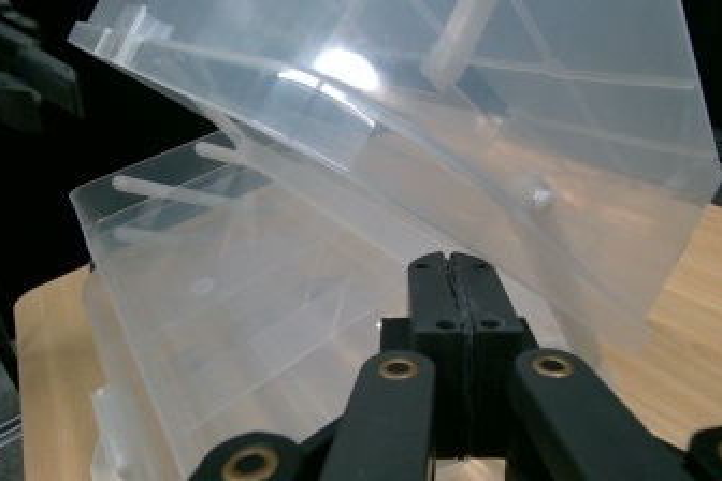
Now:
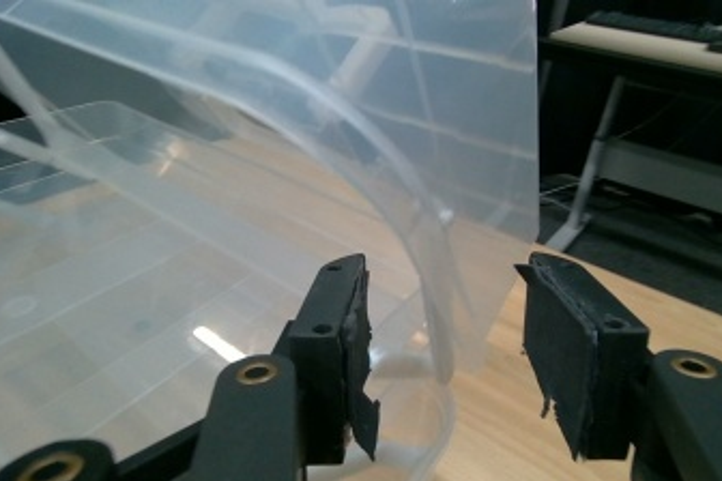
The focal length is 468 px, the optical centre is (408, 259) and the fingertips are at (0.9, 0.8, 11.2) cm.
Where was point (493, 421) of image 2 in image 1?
[670, 415]
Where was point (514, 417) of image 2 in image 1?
[702, 414]
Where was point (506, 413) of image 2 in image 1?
[692, 409]
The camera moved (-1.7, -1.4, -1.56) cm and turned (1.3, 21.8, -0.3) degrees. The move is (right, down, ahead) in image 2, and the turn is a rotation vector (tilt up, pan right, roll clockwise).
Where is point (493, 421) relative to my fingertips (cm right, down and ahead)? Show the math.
In image 1: (670, 415)
Lens distortion: small, but the point shifts too little to triangulate reliably
Depth by eye ≈ 34.1 cm
Right of the camera = (x - centre x) * depth / focal length = (493 - 408) * 34.1 / 468 = 6.2 cm
Down from the camera = (y - centre y) * depth / focal length = (421 - 259) * 34.1 / 468 = 11.8 cm
From the fingertips = (right, down, depth) - fingertips = (6.2, 11.8, 34.1) - (0.9, 0.8, 11.2) = (5.3, 11.0, 22.9) cm
Would closing now pinch that exact spot? no
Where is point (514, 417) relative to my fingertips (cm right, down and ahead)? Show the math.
In image 1: (702, 414)
Lens distortion: small, but the point shifts too little to triangulate reliably
Depth by eye ≈ 34.6 cm
Right of the camera = (x - centre x) * depth / focal length = (514 - 408) * 34.6 / 468 = 7.8 cm
Down from the camera = (y - centre y) * depth / focal length = (417 - 259) * 34.6 / 468 = 11.7 cm
From the fingertips = (right, down, depth) - fingertips = (7.8, 11.7, 34.6) - (0.9, 0.8, 11.2) = (6.9, 10.9, 23.4) cm
Would closing now pinch that exact spot? no
